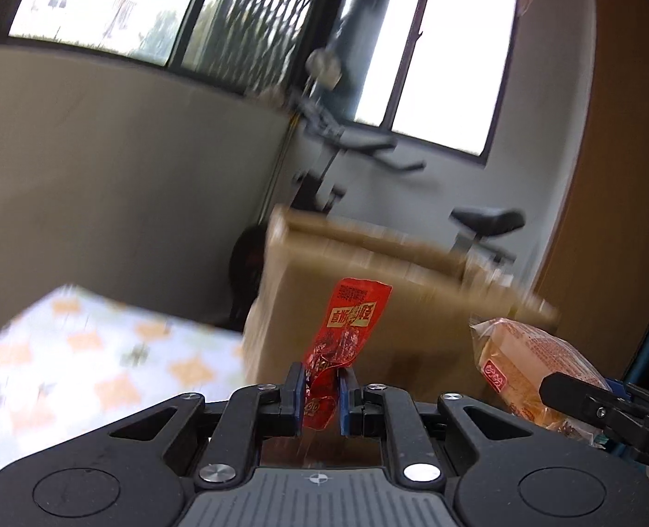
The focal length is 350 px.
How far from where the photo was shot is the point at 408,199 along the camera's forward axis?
1366mm

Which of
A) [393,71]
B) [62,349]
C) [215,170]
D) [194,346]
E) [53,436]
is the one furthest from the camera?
[393,71]

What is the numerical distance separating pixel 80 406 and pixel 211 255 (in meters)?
1.211

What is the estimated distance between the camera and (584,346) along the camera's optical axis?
1.877 ft

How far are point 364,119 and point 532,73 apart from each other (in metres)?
0.845

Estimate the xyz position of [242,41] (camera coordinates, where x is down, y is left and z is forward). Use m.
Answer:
(-1.089, 0.391, 1.395)

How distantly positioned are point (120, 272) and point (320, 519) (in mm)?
1268

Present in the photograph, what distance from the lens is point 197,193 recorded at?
1.276 metres

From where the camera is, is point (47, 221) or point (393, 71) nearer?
point (47, 221)

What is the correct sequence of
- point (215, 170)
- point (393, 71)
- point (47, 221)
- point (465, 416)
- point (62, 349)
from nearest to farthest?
point (465, 416) → point (62, 349) → point (47, 221) → point (215, 170) → point (393, 71)

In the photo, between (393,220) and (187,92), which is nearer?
(187,92)

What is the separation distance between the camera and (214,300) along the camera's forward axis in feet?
5.087

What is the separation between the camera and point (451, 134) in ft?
4.589

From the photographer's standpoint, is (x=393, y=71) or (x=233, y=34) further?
(x=393, y=71)

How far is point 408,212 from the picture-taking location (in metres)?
1.368

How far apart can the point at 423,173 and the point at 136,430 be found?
1.390 m

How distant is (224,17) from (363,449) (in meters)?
1.698

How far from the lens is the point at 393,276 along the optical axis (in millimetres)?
263

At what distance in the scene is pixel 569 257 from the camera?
59.8cm

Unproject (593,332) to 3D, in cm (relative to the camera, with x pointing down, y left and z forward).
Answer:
(13.4, -57.3, 56.0)

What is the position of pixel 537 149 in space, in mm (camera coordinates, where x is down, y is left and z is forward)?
(-450, -804, 1082)

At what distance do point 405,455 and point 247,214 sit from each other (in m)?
1.566

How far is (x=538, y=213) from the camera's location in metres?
1.088
